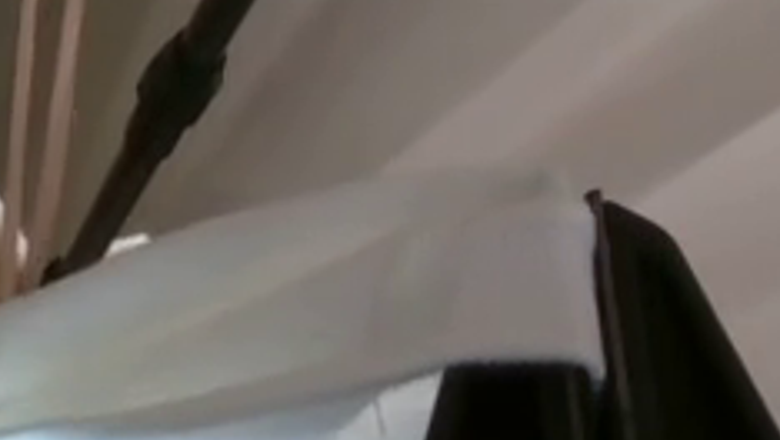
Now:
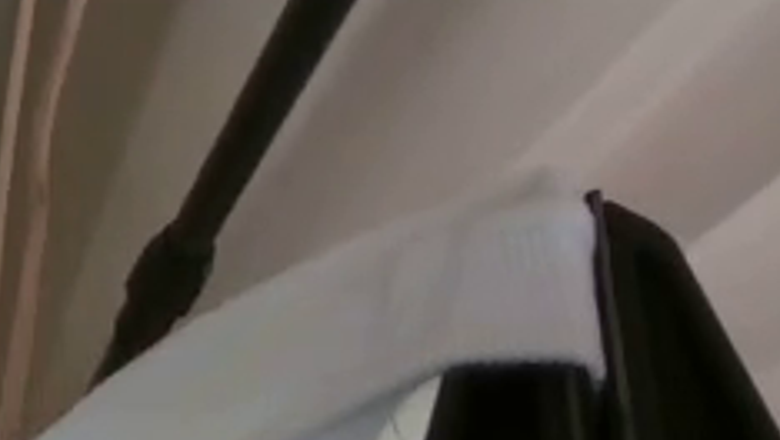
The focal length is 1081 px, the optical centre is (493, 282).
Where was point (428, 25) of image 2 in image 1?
out of view
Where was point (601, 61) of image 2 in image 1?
out of view
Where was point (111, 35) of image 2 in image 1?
out of view
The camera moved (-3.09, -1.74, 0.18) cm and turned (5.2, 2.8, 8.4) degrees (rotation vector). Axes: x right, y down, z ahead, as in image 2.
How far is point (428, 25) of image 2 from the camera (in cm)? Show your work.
Match in image 1: out of view, so can't triangulate
Depth by eye: about 64.5 cm
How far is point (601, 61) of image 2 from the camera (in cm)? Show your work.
Match in image 1: out of view, so can't triangulate
Depth by eye: about 65.5 cm
